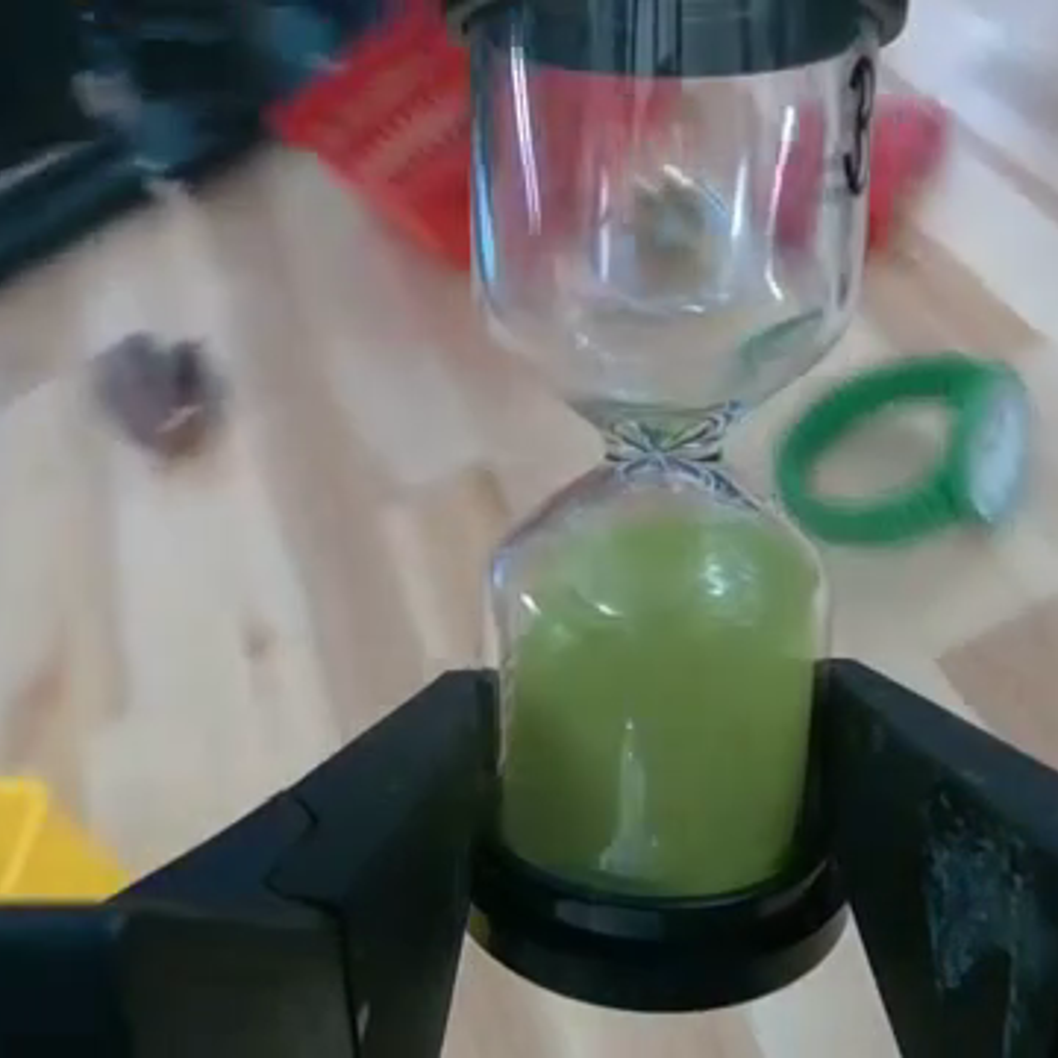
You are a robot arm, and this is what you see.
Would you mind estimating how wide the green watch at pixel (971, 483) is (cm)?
The green watch at pixel (971, 483): about 7.1 centimetres.
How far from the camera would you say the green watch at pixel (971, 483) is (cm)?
Approximately 24.9 centimetres.
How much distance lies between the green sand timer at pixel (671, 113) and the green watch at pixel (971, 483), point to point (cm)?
It's about 19.1 centimetres.
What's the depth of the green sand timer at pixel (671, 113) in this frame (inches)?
3.4 inches or so.
